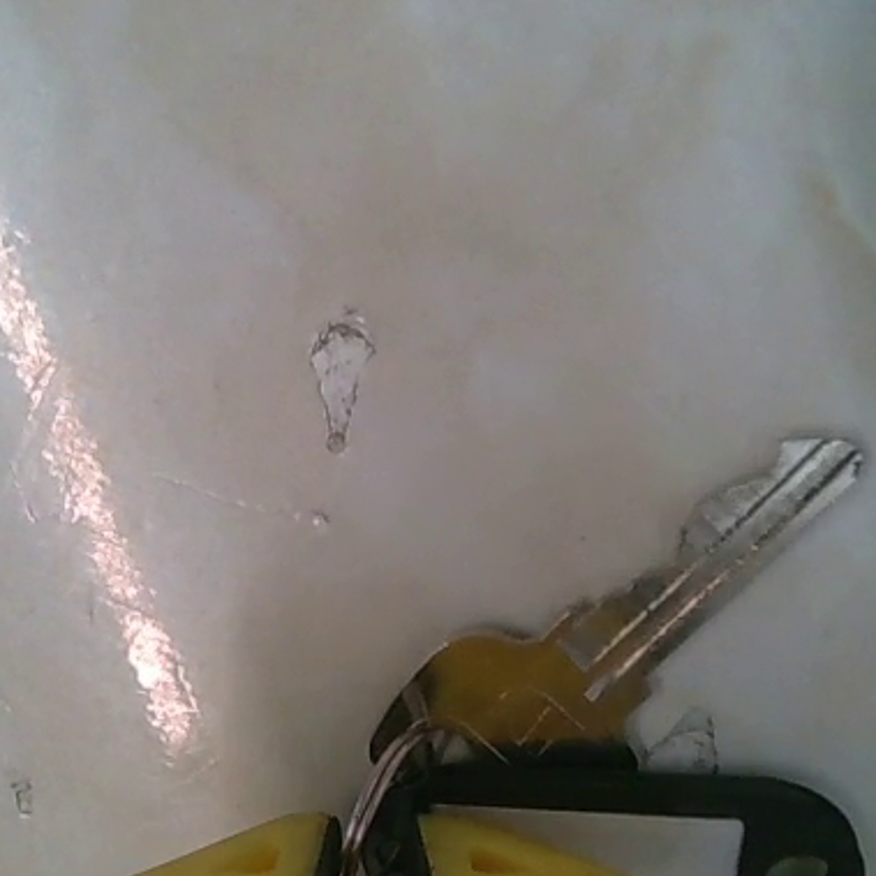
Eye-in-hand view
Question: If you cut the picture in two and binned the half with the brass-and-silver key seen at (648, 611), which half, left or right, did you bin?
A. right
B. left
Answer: A.

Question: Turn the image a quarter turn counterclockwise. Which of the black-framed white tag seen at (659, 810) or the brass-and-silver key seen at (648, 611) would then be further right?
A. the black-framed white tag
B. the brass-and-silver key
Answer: A.

